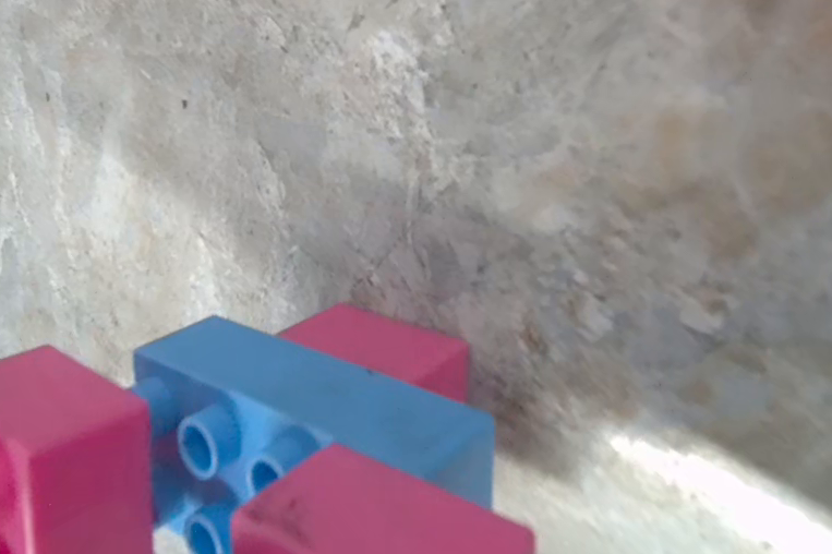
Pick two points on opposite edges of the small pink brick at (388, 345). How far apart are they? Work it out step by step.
Actual size ≈ 3.2 cm
Opposite edges: (310, 318), (469, 374)
Apparent size = √((469 - 310)² + (374 - 318)²) = 169 px
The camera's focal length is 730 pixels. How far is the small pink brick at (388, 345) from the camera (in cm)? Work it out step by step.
Depth = focal length · actual size / apparent size = 730 · 3.2 / 169 = 13.8 cm
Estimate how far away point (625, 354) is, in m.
0.116
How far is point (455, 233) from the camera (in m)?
0.131
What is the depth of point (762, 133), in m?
0.099
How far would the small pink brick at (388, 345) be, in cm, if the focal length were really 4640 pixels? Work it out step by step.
Depth = focal length · actual size / apparent size = 4640 · 3.2 / 169 = 87.9 cm
